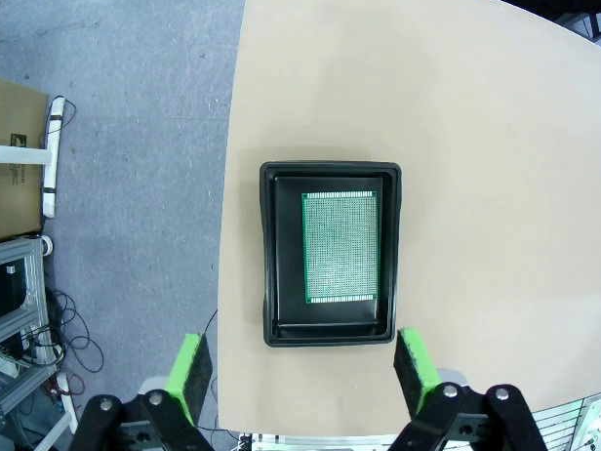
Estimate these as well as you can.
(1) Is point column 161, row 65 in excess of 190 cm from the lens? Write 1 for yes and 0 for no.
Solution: 0
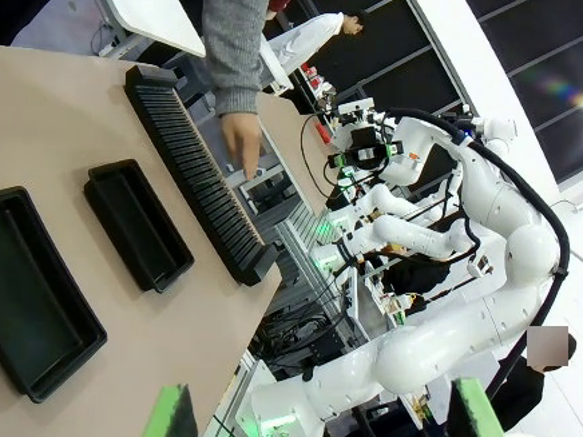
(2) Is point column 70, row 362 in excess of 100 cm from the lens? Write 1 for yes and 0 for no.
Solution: 0
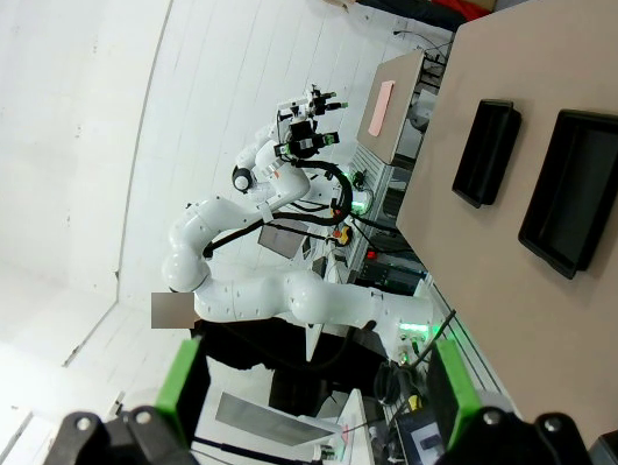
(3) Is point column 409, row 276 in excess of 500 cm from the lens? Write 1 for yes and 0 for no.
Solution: 0
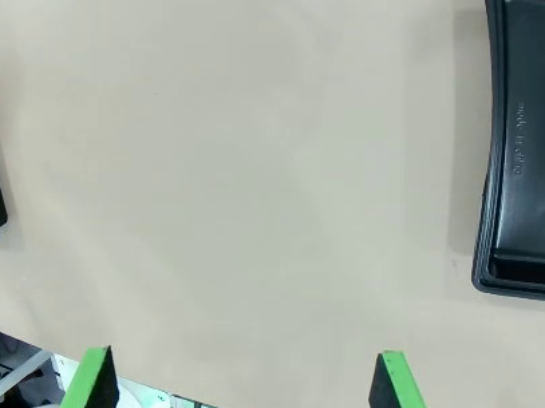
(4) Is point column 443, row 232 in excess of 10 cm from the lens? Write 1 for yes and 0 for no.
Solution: 1
